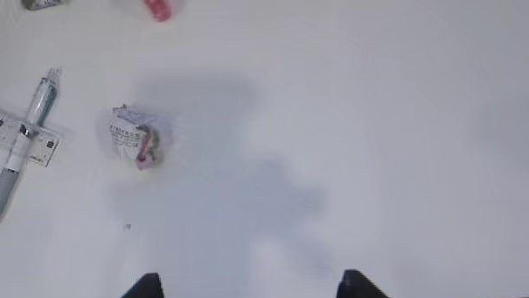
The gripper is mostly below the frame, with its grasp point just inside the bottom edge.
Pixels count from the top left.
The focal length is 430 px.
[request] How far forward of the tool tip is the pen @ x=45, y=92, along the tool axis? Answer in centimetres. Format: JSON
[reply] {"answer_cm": 28}
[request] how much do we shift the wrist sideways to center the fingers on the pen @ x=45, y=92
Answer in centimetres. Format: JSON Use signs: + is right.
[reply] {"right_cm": -17}
